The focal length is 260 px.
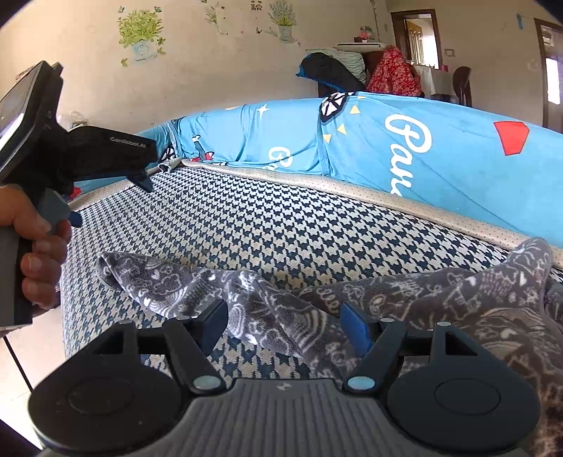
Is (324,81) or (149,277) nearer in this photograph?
(149,277)

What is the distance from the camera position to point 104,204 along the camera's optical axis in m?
0.670

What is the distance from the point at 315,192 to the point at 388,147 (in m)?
0.160

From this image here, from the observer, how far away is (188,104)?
1.565 metres

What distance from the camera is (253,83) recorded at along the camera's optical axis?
1775 mm

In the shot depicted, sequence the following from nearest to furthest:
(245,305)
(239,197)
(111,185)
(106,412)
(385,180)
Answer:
(106,412) < (245,305) < (385,180) < (239,197) < (111,185)

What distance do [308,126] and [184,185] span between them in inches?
14.57

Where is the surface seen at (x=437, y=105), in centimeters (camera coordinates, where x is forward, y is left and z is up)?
(32.1, -24.5, 22.0)

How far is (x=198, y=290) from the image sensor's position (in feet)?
0.959

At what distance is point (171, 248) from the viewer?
1.360ft

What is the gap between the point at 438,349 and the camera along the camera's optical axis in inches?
2.52

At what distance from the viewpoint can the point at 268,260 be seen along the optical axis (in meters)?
0.343

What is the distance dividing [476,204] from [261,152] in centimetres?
48.3

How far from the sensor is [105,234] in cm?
51.0

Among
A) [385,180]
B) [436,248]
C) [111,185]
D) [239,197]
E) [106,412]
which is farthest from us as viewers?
[111,185]

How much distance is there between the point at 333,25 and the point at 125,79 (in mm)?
2043

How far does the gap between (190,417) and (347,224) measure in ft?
1.147

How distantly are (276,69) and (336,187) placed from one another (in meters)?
1.940

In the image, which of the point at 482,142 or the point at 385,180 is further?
the point at 385,180

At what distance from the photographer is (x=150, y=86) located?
4.435 feet

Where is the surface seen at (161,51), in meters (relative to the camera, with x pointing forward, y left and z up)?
(1.273, 0.827, 1.311)

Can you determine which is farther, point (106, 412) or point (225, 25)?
point (225, 25)

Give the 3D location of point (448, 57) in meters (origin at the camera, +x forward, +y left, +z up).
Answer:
(2.666, -2.557, 2.909)
